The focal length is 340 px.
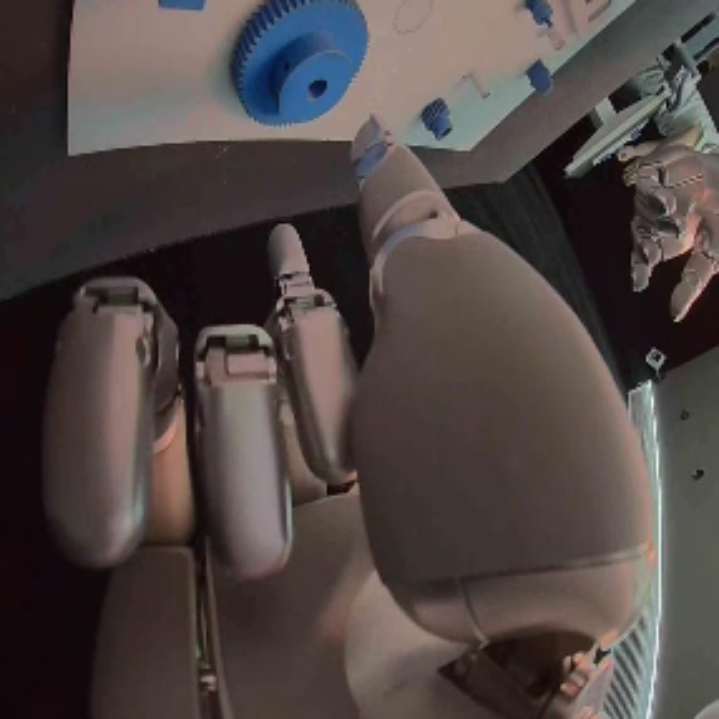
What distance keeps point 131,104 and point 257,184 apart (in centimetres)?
11.7

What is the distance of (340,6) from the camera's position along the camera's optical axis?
3.79 inches

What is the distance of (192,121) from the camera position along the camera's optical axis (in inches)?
5.00

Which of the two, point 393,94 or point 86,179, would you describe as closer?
point 86,179

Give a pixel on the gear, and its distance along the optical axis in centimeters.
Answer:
(300, 51), 10.1 centimeters

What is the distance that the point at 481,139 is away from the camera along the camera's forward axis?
14.22 inches

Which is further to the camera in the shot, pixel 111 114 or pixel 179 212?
pixel 179 212

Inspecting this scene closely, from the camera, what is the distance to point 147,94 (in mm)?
99

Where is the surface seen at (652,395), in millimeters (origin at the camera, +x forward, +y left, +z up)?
(2057, -2263, -318)

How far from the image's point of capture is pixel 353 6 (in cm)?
10.0

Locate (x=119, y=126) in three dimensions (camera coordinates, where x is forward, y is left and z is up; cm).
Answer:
(10.4, 9.9, 7.1)

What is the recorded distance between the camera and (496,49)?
187 mm

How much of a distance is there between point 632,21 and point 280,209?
42.3cm

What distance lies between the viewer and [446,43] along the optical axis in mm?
161

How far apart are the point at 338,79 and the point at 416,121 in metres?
0.141

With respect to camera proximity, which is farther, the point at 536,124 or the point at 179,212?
the point at 536,124

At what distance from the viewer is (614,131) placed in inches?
44.63

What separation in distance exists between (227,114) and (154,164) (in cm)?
4.2
